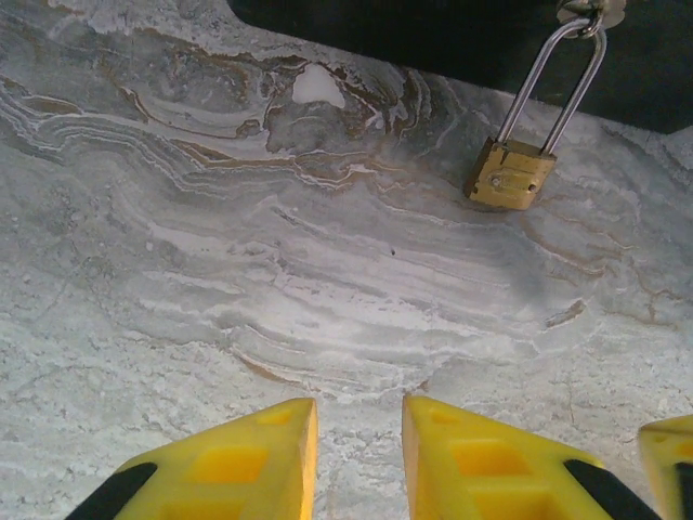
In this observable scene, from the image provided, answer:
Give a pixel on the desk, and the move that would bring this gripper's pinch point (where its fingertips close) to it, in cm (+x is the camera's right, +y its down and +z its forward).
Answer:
(218,272), offset (-4.9, -3.1, 6.0)

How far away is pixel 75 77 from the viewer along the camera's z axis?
0.146 metres

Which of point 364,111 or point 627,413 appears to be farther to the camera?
point 627,413

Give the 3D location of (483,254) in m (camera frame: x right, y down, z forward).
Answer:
(0.057, -0.003, 0.185)

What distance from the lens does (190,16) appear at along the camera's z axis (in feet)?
0.526

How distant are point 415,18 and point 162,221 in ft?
0.384

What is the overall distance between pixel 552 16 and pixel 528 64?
30mm

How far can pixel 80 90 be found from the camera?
5.75 inches

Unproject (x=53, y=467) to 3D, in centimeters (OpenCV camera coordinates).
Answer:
(-9.3, 6.5, 13.1)

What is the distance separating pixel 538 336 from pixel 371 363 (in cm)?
7.9

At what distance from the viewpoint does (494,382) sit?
0.179 meters

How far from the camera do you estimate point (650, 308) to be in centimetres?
20.9

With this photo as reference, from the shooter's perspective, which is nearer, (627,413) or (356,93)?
(356,93)

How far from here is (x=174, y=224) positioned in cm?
15.0

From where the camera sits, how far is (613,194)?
21.1 cm

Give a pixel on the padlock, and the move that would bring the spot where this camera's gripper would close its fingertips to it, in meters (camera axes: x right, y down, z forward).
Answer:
[509,174], offset (0.062, -0.069, 0.077)

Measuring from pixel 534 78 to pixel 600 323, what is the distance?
4.66 inches

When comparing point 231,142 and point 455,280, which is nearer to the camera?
point 231,142

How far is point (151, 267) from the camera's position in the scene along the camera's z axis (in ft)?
0.480
